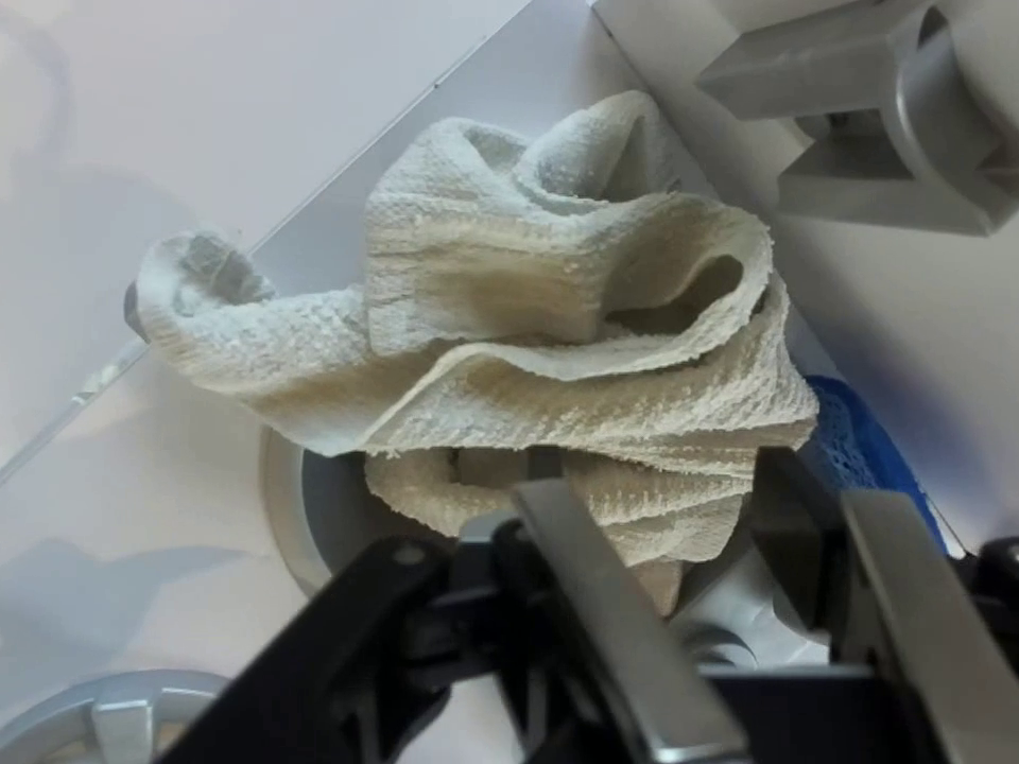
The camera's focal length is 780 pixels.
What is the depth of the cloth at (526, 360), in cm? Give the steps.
Physical span ~ 14.1 cm
Edge pixels: (317, 451), (770, 256)
Span in pixels = sqrt((770 - 317)**2 + (451 - 256)**2) = 493 px
Depth = focal length * physical span / span in pixels = 780 * 14.1 / 493 = 22.3 cm
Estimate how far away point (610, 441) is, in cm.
24.3
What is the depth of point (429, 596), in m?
0.109
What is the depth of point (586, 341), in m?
0.232
